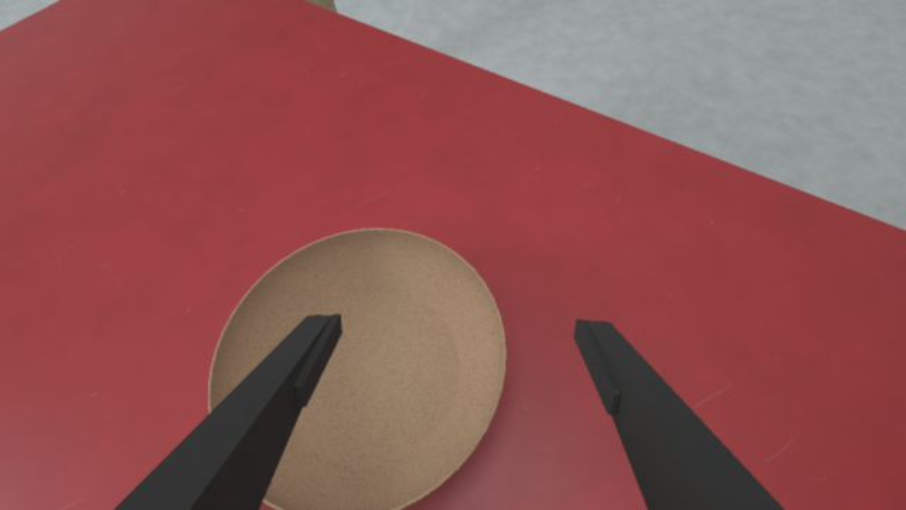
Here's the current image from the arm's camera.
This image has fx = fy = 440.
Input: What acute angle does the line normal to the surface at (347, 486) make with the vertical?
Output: 39°.
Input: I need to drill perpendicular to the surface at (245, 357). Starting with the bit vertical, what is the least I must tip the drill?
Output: 55°.
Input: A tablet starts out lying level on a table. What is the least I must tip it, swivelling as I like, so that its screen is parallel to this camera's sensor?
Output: 32°.
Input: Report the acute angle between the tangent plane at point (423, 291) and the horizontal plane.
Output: 35°.
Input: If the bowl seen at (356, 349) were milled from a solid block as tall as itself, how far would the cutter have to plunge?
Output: 4.5 cm.
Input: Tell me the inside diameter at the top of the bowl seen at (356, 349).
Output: 19.4 cm.
